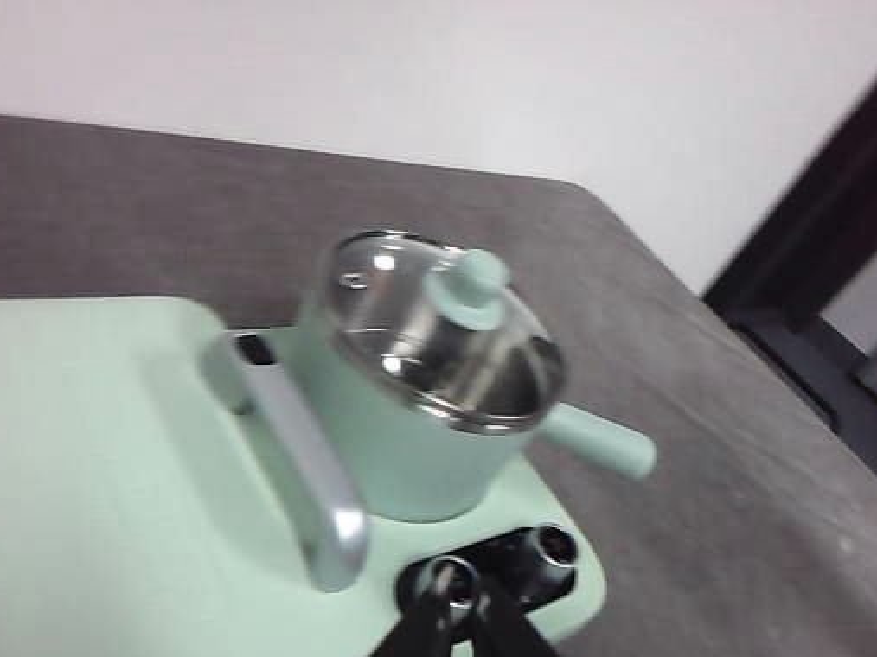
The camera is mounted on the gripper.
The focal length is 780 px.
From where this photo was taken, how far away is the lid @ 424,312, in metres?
0.424 metres
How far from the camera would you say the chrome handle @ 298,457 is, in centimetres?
35.2 centimetres
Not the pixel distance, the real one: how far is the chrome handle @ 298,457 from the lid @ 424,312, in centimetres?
11.7 centimetres
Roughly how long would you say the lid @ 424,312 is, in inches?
5.8 inches
